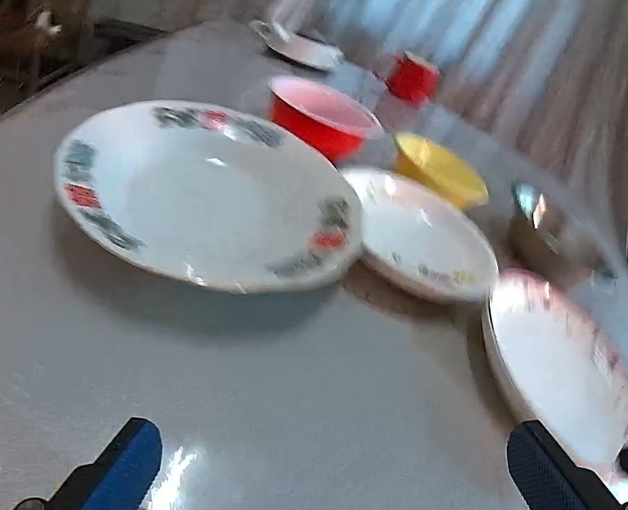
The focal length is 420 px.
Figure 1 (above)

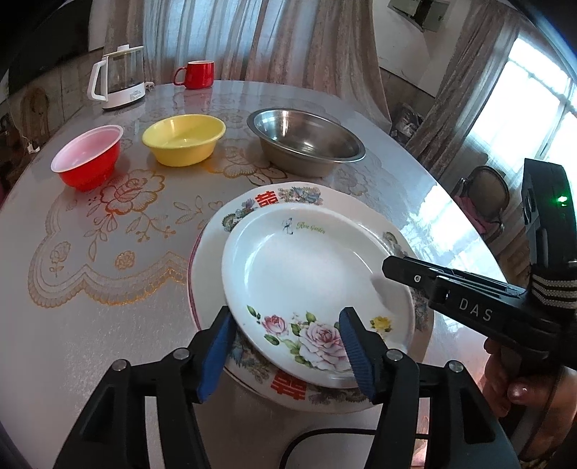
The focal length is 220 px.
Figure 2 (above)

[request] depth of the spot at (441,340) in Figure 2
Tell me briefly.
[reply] Approximately 19.7 cm.
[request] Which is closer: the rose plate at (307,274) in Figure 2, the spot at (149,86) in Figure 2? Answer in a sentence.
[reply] The closer one is the rose plate at (307,274) in Figure 2.
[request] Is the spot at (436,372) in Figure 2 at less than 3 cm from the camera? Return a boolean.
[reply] False
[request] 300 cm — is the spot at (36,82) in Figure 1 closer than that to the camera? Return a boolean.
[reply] True
